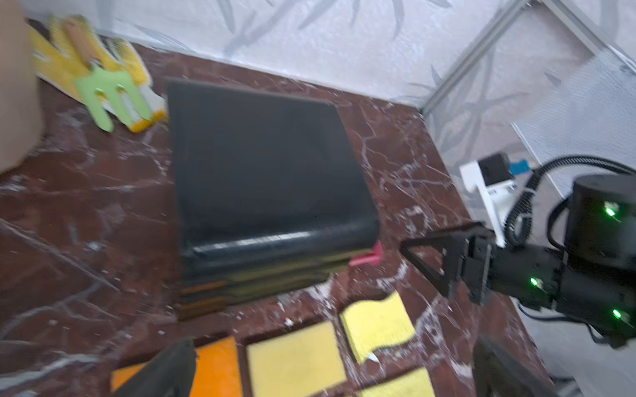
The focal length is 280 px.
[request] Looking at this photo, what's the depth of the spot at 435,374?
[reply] 43.8 cm.
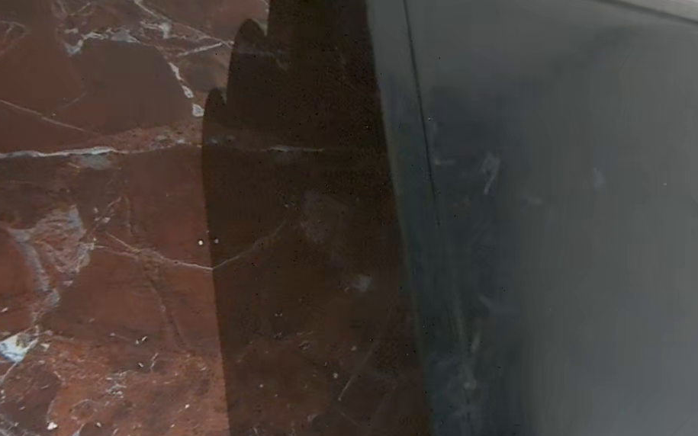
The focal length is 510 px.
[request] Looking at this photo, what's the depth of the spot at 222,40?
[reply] 28.4 cm.
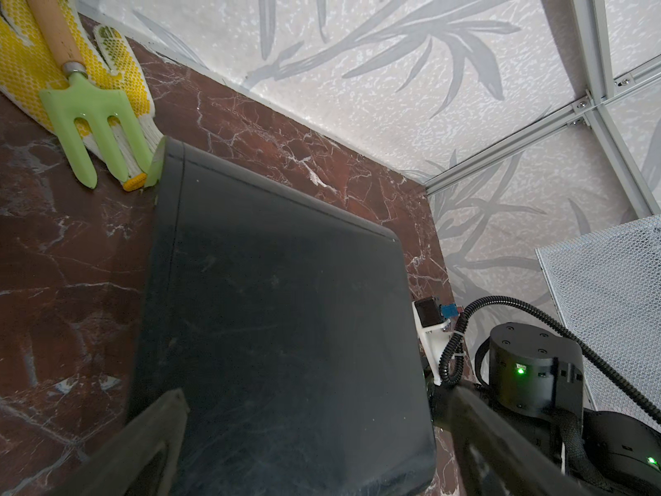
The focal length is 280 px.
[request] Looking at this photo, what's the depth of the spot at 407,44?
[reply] 45.0 cm.
